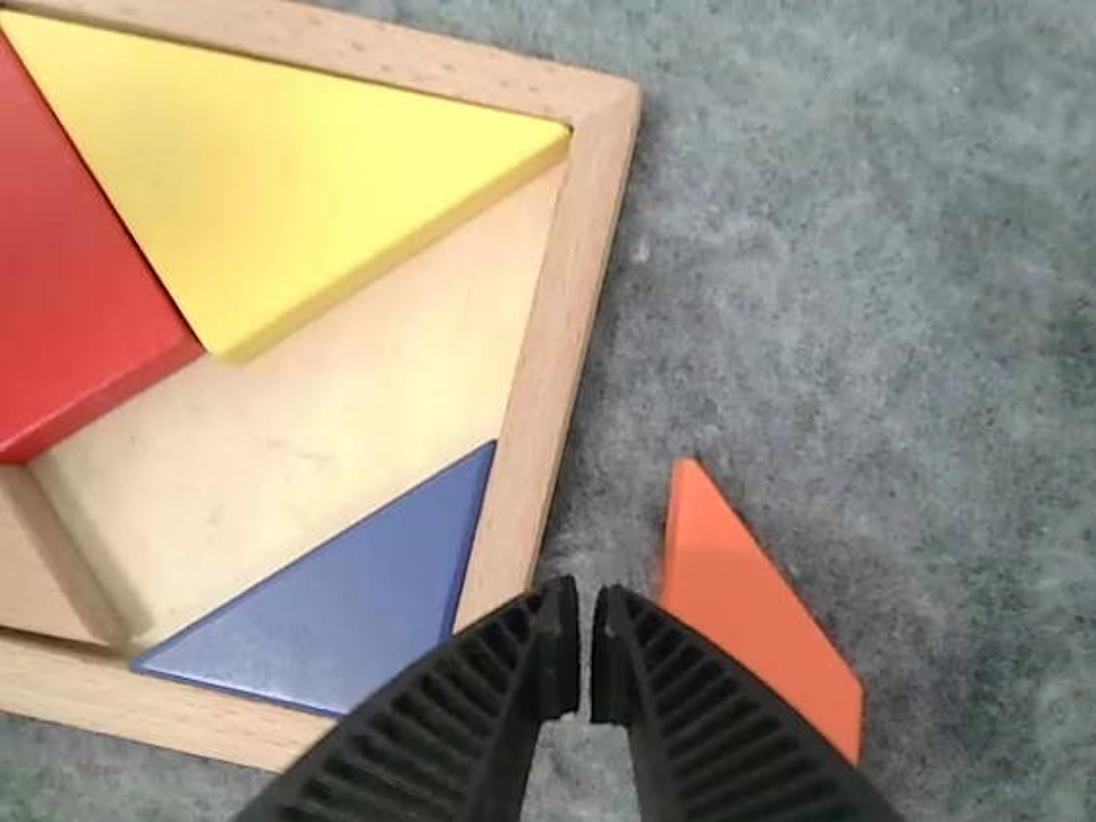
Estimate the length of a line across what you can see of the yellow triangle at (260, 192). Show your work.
Physical size ≈ 4.9 cm
Endpoints: (226, 356), (286, 68)
Size in the image = √((286 - 226)² + (356 - 68)²) = 294 px
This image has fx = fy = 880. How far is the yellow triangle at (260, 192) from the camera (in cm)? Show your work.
Depth = focal length · physical size / size in the image = 880 · 4.9 / 294 = 14.7 cm
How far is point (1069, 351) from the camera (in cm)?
15.6
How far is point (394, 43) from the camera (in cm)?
14.8
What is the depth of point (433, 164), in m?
0.15
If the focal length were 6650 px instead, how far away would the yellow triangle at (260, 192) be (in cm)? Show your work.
Depth = focal length · physical size / size in the image = 6650 · 4.9 / 294 = 110.8 cm
